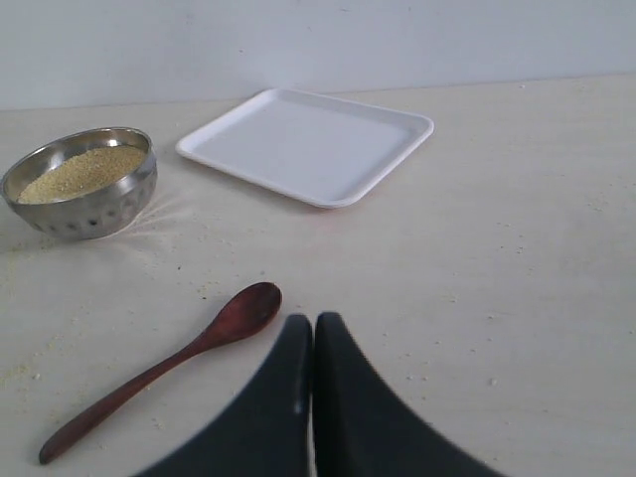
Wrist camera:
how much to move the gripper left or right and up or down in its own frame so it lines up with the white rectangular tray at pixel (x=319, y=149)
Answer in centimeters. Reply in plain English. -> Aligning the claw with the white rectangular tray at pixel (x=319, y=149) in the gripper's frame takes 1.0 centimeters right and 4.8 centimeters down.
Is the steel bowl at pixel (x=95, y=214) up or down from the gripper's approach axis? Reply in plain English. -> To aim directly at the steel bowl at pixel (x=95, y=214), the end effector must shift, in its own frame, down.
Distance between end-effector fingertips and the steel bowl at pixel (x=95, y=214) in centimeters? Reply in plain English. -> The steel bowl is located 36.2 centimeters from the end effector's fingertips.
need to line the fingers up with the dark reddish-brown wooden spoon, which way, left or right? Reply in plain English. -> To reach the dark reddish-brown wooden spoon, the hand has to go left.
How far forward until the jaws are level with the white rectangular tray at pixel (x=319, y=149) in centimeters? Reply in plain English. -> The forward offset of the white rectangular tray from the gripper's fingertips along the gripper's axis is 44.2 centimeters.
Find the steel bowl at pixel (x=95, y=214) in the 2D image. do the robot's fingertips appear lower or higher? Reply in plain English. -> In the 2D image, the robot's fingertips appear lower than the steel bowl at pixel (x=95, y=214).
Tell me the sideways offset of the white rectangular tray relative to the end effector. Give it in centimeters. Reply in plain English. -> Measured left/right from the fingertips, the white rectangular tray sits 1.0 centimeters right.
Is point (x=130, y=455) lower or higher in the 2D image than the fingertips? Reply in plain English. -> In the 2D image, point (x=130, y=455) appears lower than the fingertips.
